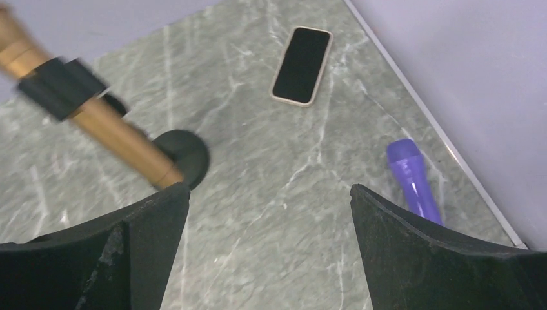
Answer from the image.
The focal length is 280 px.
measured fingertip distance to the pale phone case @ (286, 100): 34 cm
